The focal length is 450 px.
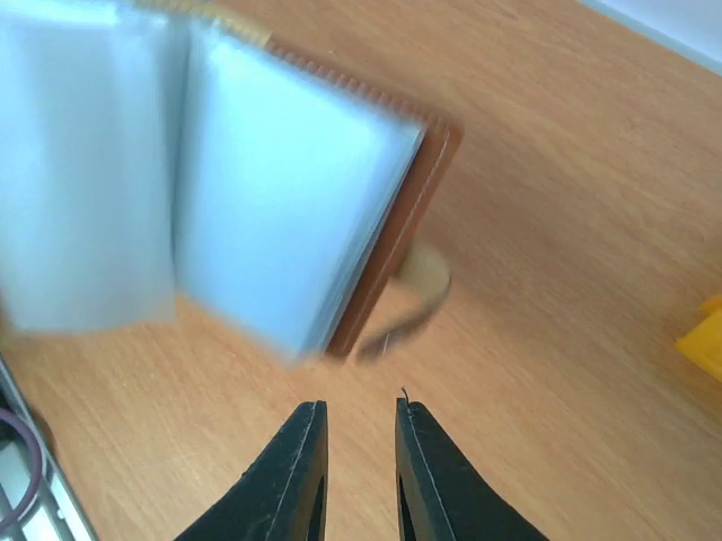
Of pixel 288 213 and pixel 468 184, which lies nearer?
pixel 288 213

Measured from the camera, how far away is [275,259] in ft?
0.451

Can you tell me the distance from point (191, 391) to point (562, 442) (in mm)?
297

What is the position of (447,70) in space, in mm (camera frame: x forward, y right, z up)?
(486, 98, 217)

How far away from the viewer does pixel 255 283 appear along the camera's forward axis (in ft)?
0.467

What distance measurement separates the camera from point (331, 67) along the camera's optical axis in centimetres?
50.3

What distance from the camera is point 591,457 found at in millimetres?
324

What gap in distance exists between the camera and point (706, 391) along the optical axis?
0.335 meters

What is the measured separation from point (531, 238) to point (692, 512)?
0.755 ft

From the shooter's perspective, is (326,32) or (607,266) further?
(326,32)

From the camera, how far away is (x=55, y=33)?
4.15 inches

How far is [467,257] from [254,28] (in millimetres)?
389

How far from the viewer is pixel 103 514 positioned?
1.107 ft

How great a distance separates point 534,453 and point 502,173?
25.1 cm

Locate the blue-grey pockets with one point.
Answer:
(271, 203)

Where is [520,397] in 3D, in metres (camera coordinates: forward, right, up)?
(0.345, 0.127, -0.102)

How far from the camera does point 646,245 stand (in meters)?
0.387

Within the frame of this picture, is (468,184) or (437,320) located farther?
(468,184)
